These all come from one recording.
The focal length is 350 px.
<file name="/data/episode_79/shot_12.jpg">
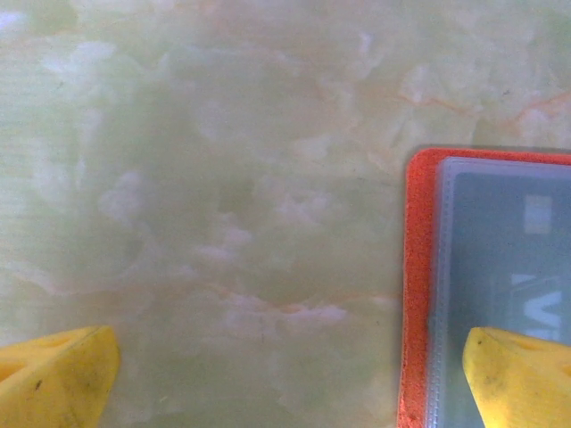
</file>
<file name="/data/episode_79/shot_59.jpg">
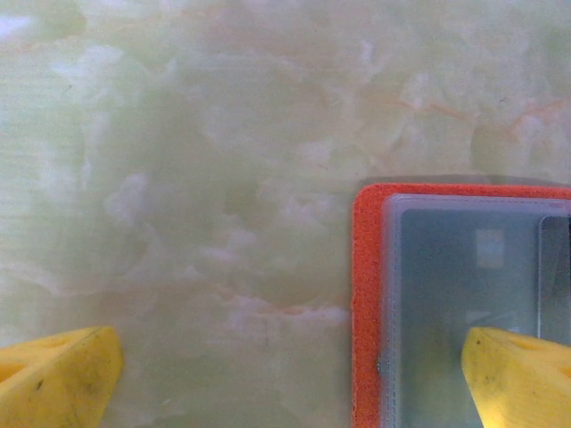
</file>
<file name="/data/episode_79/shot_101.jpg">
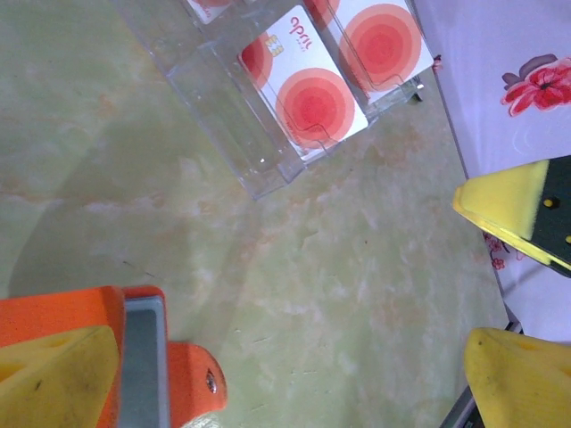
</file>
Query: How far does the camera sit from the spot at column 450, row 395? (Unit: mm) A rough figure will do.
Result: 378 mm.
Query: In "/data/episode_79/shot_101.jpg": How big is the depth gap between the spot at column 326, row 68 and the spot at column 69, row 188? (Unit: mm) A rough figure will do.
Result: 54 mm.
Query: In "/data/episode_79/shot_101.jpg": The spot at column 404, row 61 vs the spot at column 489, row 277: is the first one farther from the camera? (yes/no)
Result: No.
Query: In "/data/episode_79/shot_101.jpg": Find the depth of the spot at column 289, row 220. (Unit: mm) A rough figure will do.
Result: 269 mm.
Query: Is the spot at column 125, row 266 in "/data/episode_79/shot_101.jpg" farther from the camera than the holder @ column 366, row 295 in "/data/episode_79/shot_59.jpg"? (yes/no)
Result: Yes.
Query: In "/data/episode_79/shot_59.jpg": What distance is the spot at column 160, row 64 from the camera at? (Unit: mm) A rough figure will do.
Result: 102 mm.
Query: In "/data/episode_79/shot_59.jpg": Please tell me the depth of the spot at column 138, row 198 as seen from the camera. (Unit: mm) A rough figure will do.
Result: 98 mm.
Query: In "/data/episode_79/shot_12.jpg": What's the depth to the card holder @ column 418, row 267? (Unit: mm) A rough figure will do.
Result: 103 mm.
